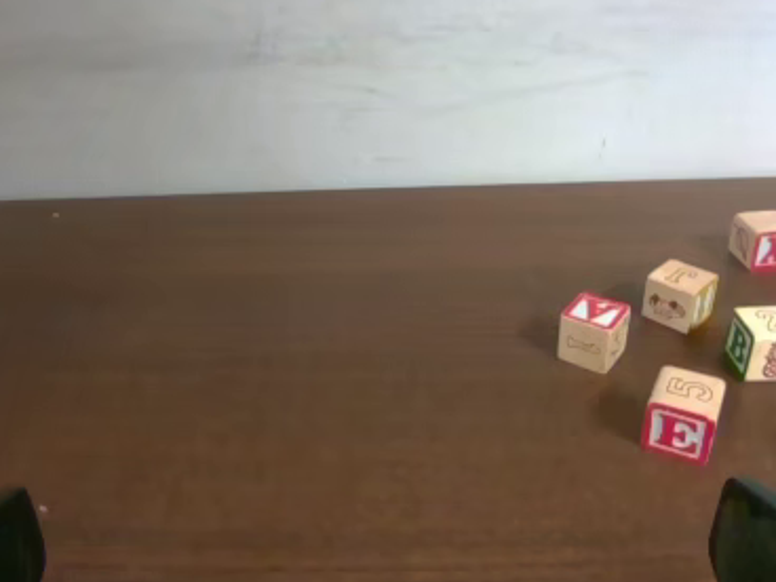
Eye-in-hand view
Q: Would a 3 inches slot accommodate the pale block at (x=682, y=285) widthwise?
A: Yes
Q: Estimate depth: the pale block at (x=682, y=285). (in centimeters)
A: 40.0 centimeters
